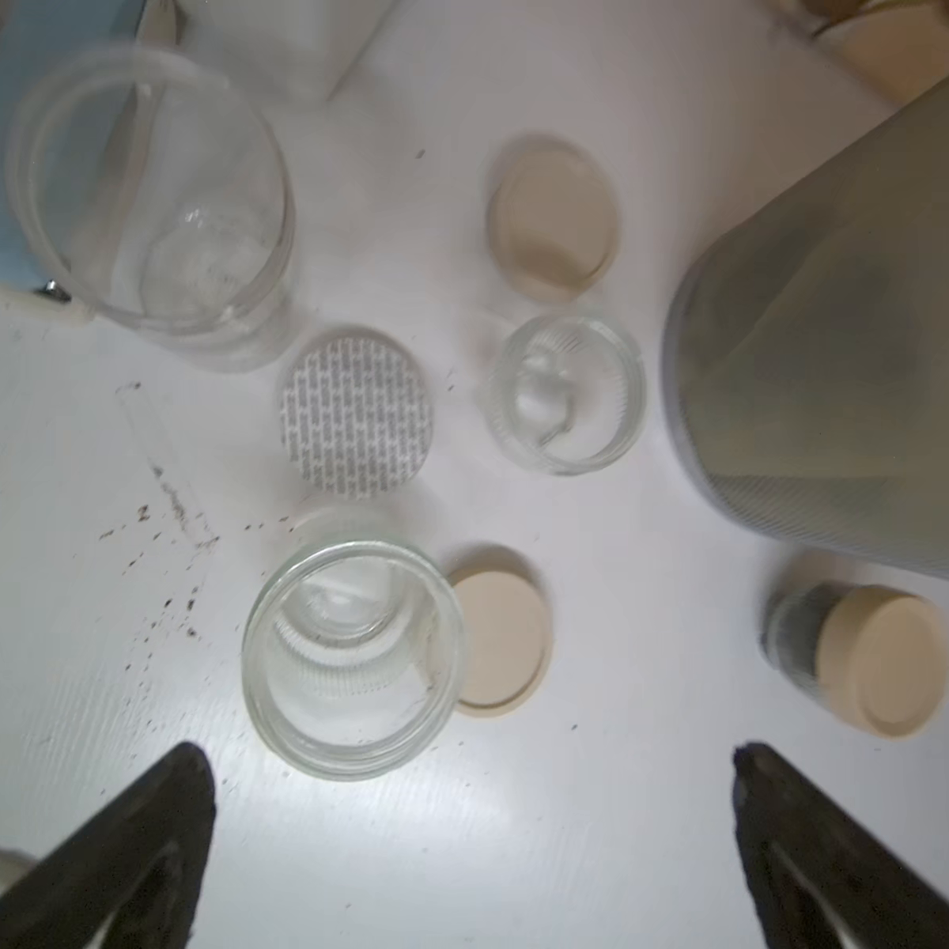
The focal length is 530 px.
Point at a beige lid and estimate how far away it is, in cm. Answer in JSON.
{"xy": [884, 644], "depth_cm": 30.5}
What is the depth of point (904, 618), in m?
0.309
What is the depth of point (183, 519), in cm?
27.4
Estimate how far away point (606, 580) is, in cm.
34.2
